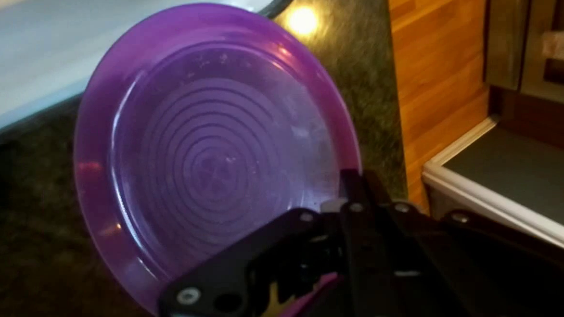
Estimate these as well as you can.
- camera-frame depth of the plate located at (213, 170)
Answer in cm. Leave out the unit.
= 20.1
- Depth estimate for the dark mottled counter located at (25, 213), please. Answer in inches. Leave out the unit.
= 11.6
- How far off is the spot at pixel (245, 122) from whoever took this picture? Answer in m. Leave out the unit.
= 0.197
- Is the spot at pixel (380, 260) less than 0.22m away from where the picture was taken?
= Yes.
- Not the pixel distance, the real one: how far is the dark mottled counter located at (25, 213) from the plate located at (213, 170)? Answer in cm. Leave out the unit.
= 19.9
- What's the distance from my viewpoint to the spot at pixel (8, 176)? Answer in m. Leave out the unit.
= 0.282
